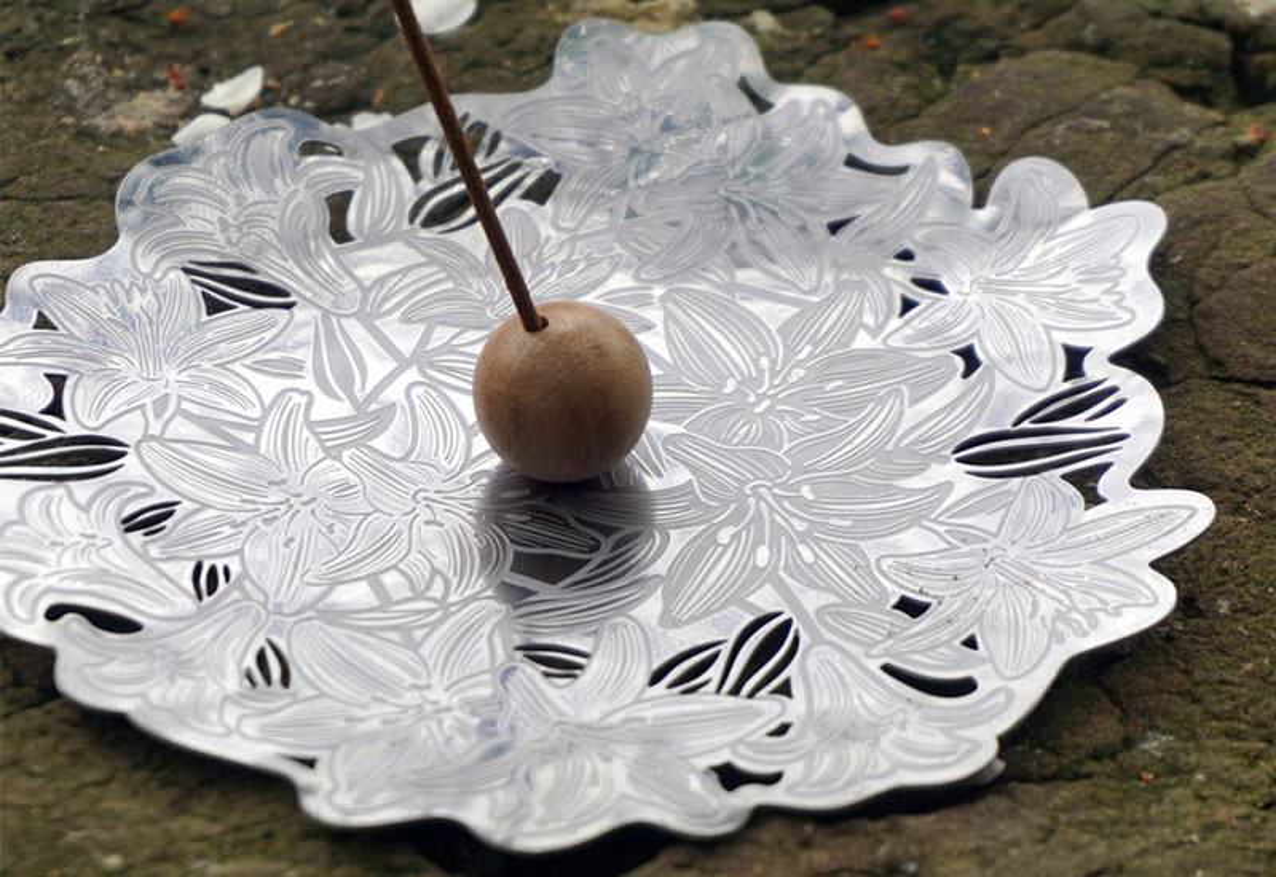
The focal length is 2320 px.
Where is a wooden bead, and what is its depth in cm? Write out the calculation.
Position in the image: (563, 393)
Opposite edges: (488, 442), (638, 343)
Size in the image = √((638 - 488)² + (442 - 343)²) = 180 px
Real size ≈ 2.0 cm
Depth = focal length × real size / size in the image = 2320 × 2.0 / 180 = 25.8 cm
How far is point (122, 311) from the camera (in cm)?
29.4
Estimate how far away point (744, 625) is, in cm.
25.5
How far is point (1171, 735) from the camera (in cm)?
25.3
